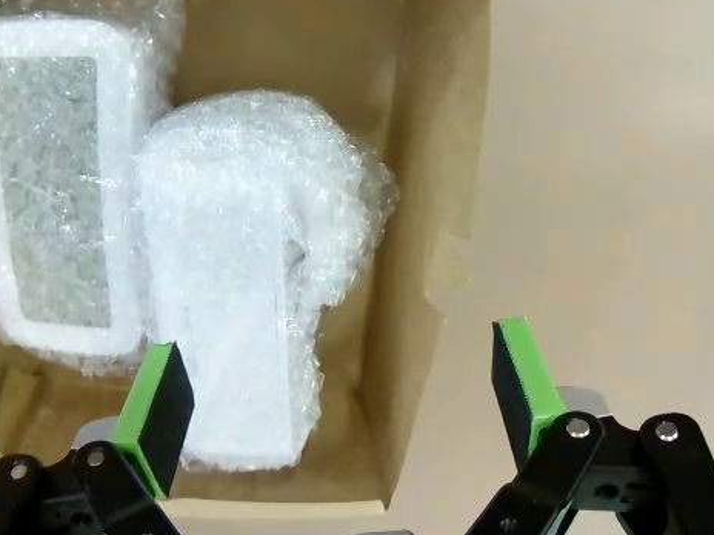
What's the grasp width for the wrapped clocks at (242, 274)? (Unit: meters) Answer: 0.071 meters
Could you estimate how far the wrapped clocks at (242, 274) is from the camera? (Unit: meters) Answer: 0.173 meters from the camera.
